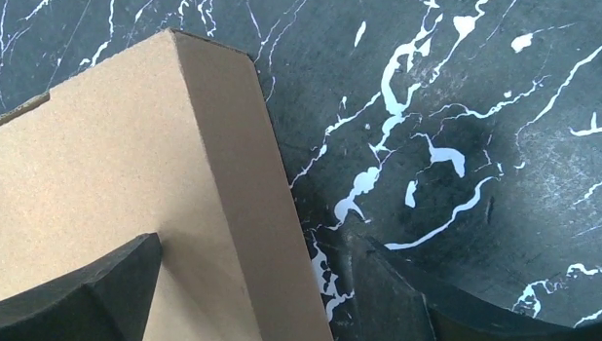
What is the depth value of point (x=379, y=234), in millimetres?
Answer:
185 mm.
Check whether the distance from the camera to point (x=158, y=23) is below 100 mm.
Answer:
No.
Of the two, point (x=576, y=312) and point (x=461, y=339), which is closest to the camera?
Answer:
Point (x=461, y=339).
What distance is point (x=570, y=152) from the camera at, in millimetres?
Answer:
157 mm.
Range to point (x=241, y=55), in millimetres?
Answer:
184 mm.
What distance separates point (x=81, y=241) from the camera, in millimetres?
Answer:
161 mm.
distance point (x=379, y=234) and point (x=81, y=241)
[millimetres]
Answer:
123 mm.
